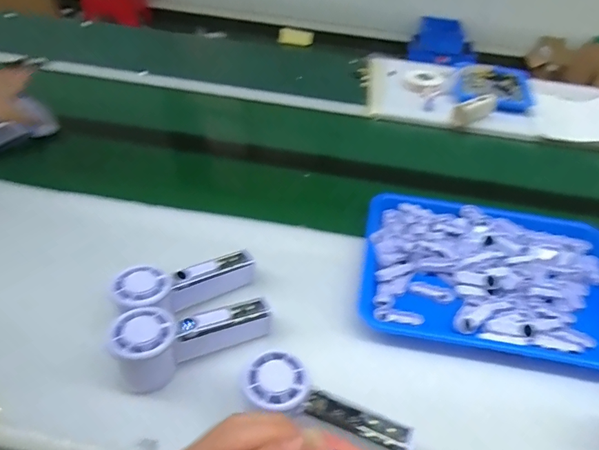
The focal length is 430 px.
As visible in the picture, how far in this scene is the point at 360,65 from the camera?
1.114m

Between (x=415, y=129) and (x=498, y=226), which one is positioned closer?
(x=498, y=226)

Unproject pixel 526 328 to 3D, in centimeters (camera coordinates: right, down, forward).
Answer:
(25.3, 11.5, 45.7)

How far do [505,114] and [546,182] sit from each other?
0.174 meters

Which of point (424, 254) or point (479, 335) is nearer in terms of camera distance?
point (479, 335)

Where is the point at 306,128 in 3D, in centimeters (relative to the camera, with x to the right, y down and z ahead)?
(1.7, -21.7, 96.3)

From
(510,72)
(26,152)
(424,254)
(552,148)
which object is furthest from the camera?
(510,72)

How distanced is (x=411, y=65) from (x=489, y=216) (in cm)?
57.8

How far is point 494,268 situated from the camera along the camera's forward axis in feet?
1.748

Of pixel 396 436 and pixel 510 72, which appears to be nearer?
pixel 396 436

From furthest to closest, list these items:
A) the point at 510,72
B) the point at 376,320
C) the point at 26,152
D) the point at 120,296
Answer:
1. the point at 510,72
2. the point at 26,152
3. the point at 376,320
4. the point at 120,296

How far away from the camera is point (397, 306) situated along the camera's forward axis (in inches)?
19.62

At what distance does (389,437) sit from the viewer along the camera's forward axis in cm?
35.5

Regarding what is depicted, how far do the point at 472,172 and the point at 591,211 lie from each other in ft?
0.876

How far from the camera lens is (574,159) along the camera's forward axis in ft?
2.927

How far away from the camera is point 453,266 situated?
1.755 ft

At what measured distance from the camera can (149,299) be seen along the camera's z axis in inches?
17.04

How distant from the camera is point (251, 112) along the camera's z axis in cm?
105.4

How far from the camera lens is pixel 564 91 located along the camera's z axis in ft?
3.356

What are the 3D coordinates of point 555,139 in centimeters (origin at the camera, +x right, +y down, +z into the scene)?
(54.6, -18.2, 87.4)

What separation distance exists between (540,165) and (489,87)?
0.768 ft

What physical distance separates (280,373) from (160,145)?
666 millimetres

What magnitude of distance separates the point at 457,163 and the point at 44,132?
810 mm
